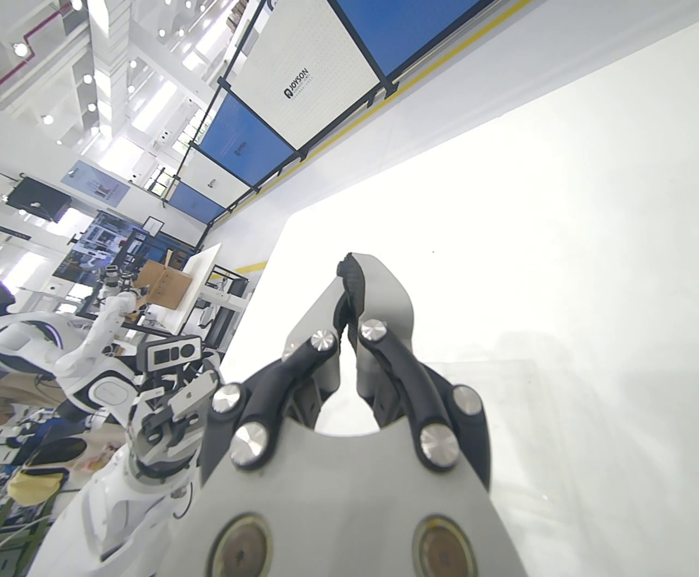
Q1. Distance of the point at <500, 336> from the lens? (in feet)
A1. 0.8 ft

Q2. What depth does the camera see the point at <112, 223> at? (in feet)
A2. 11.5 ft

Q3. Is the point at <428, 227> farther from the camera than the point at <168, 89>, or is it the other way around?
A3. the point at <168, 89>

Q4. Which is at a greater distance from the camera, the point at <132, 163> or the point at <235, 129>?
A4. the point at <132, 163>

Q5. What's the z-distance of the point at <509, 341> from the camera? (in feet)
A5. 0.8 ft

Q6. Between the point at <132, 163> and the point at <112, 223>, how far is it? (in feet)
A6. 6.6 ft

